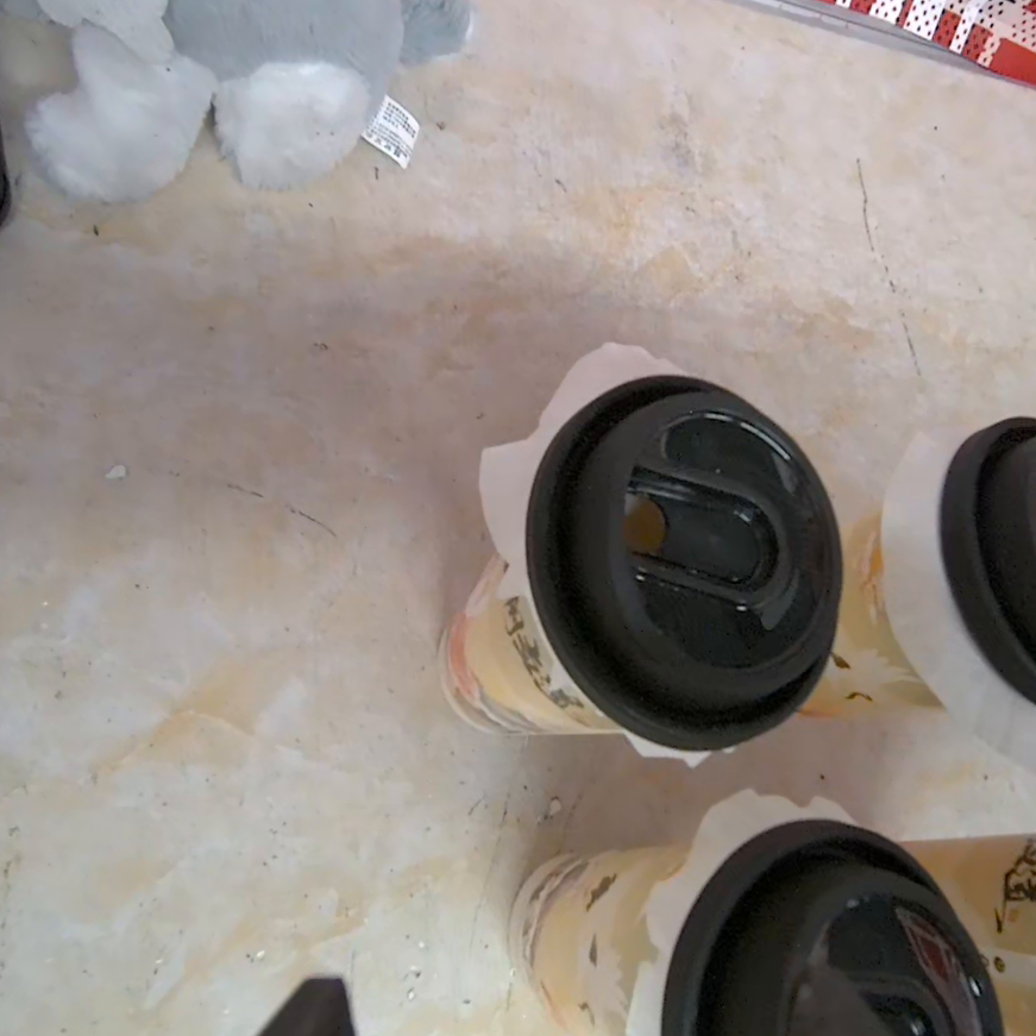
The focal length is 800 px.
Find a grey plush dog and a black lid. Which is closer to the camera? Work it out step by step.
Grey plush dog: at (295, 22), depth ≈ 31.3 cm
Black lid: at (684, 527), depth ≈ 19.4 cm
Depths: 19.4 < 31.3
Closer: black lid
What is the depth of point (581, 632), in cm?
18.8
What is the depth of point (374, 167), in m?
0.40
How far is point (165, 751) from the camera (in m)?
0.30
